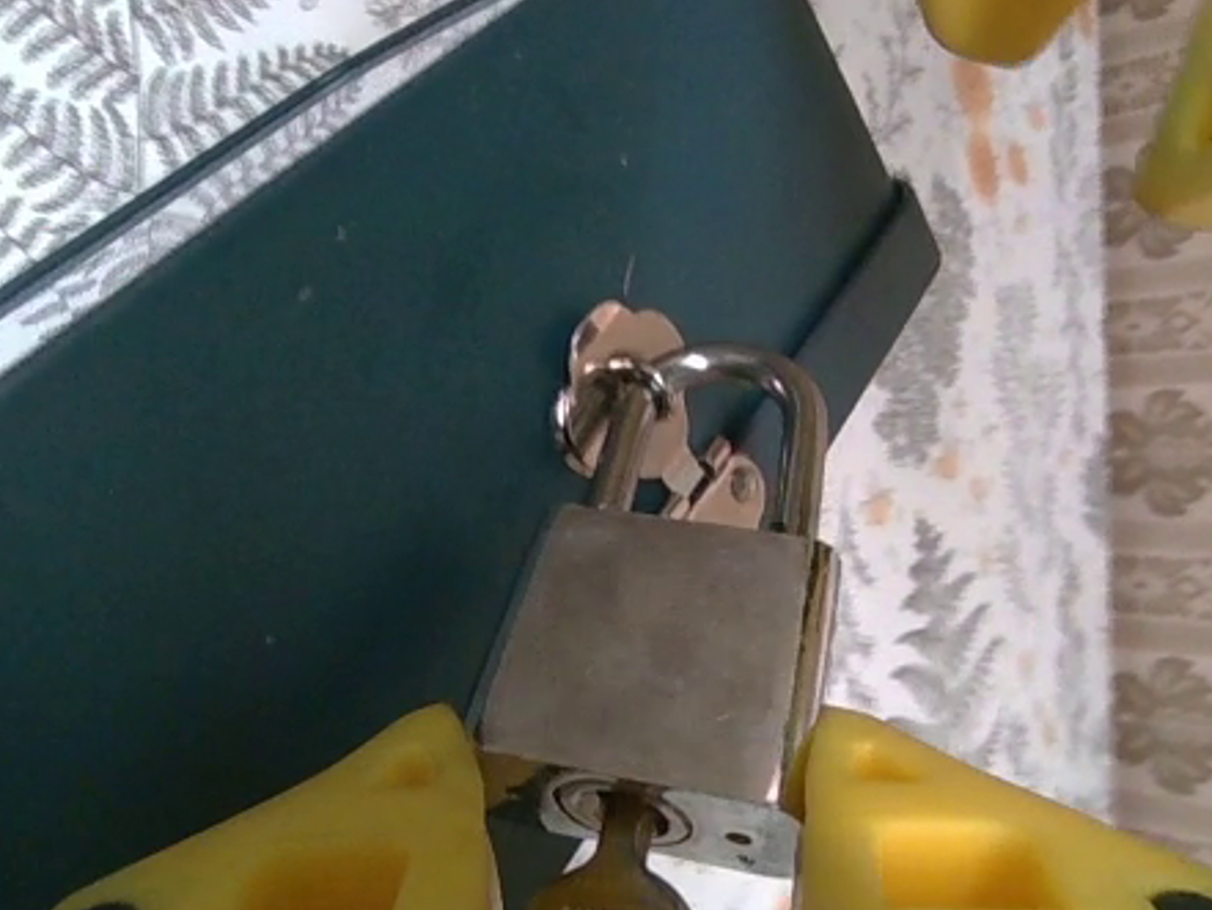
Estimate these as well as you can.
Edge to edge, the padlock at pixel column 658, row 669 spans 2.4 cm.
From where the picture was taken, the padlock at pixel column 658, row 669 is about 8.4 cm away.
